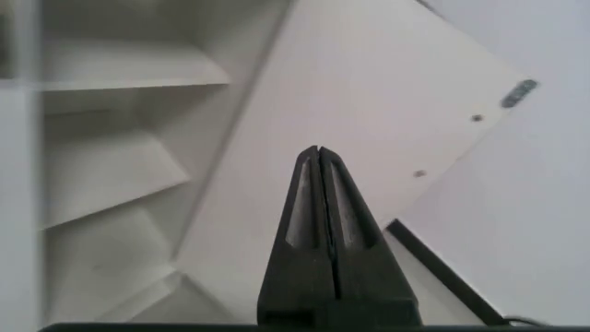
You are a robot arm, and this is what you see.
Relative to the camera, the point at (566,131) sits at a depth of 51.0 cm.
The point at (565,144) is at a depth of 51.4 cm.
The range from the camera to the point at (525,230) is 57.9 cm.
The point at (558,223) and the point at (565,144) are 15.2 cm apart.
